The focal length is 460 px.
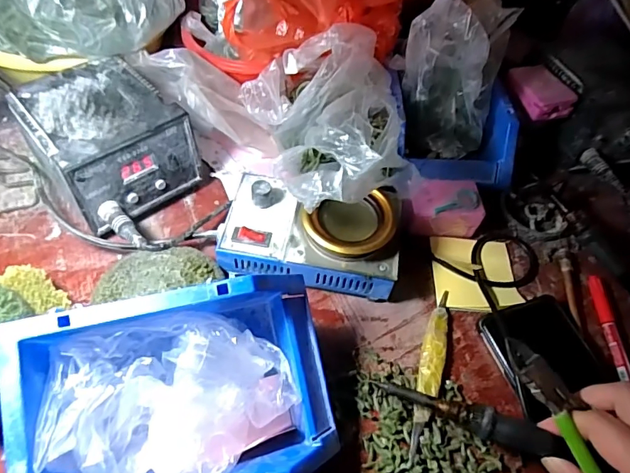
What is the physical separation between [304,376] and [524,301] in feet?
0.718

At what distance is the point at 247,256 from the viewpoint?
0.381 m

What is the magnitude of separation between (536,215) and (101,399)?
42.3 cm

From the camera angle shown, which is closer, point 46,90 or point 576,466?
point 576,466

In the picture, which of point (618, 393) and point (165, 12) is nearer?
point (618, 393)

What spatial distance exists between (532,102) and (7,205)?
53.0cm

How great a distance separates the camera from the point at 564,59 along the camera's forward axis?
1.644ft

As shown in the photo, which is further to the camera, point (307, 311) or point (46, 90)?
point (46, 90)

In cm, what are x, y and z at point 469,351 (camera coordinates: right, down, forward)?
(13.0, 9.7, 38.5)

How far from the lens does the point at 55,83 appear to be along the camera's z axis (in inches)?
16.58

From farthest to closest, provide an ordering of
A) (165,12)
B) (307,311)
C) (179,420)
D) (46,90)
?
(165,12) → (46,90) → (307,311) → (179,420)

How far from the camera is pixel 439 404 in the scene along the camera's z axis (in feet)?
1.058

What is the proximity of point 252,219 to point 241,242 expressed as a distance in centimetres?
2.6

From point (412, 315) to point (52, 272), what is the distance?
1.039ft

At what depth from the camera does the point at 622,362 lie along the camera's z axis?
381 mm

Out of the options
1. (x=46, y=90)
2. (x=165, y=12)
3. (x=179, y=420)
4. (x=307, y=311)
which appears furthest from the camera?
(x=165, y=12)

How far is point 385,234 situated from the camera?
0.374 m

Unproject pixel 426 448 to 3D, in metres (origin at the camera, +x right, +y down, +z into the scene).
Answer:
(0.080, 0.152, 0.330)

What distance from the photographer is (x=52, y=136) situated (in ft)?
1.233

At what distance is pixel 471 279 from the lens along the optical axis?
16.42 inches

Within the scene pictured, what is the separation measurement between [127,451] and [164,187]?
23.0 centimetres

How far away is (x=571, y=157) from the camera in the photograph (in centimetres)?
49.8

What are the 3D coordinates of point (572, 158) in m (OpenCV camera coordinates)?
(0.279, -0.085, 0.497)
